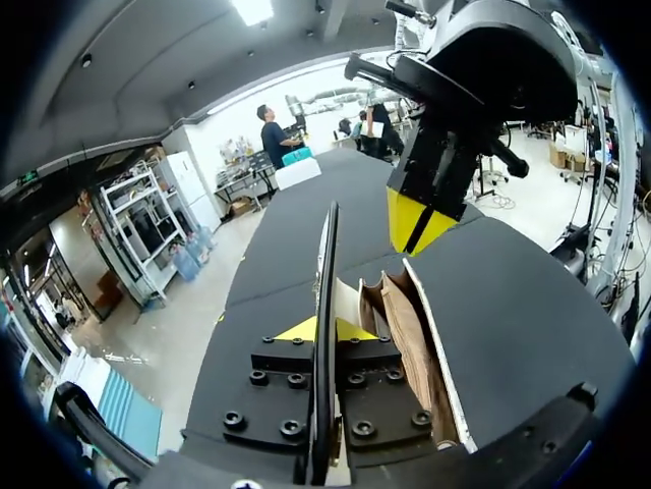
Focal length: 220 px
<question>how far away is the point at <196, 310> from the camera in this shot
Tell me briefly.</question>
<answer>About 6.5 ft.</answer>
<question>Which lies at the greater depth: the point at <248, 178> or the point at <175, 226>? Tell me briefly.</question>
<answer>The point at <248, 178> is deeper.</answer>
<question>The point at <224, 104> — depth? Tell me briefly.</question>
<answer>I'd estimate 13.5 ft.</answer>
